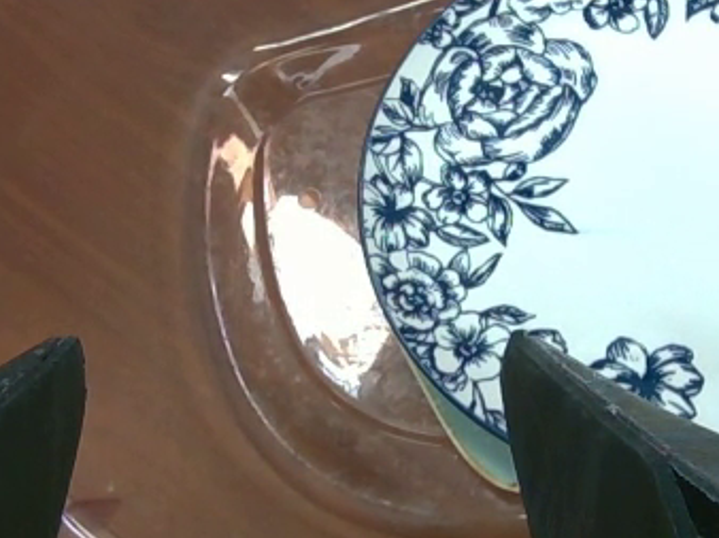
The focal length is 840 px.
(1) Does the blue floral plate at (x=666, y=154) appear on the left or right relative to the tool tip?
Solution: right
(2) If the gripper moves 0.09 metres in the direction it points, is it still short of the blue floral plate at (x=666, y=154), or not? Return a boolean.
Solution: true
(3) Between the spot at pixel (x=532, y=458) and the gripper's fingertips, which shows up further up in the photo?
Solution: the gripper's fingertips
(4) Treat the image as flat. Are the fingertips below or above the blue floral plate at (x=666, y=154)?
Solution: below
